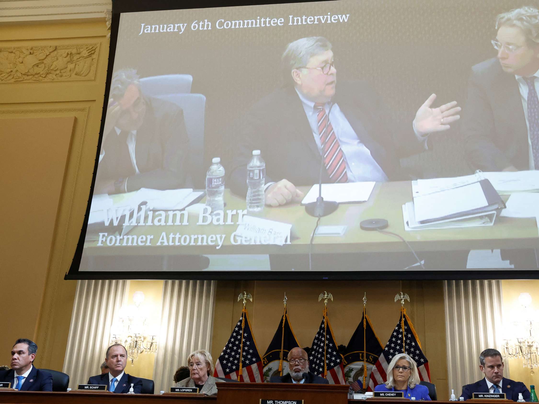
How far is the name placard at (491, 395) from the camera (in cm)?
369.7
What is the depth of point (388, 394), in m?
3.719
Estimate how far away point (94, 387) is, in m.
4.031
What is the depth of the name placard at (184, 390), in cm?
400.0
